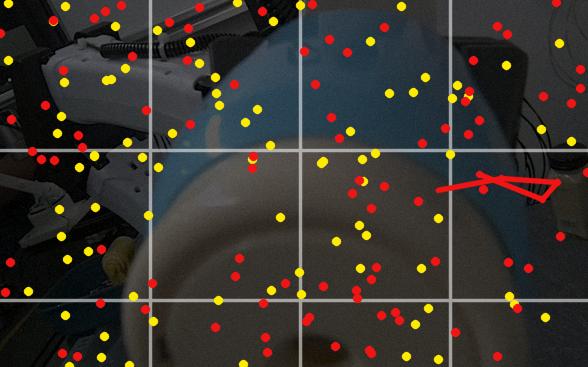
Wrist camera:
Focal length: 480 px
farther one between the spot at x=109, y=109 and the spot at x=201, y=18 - The spot at x=201, y=18.
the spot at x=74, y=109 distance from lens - 40.7 centimeters.
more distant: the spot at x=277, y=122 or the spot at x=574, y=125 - The spot at x=574, y=125.
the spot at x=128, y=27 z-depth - 69.0 centimeters.
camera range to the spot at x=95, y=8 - 68.4 centimeters.
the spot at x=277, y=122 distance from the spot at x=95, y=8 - 71.8 centimeters.
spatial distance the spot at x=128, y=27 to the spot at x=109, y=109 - 35.4 centimeters.
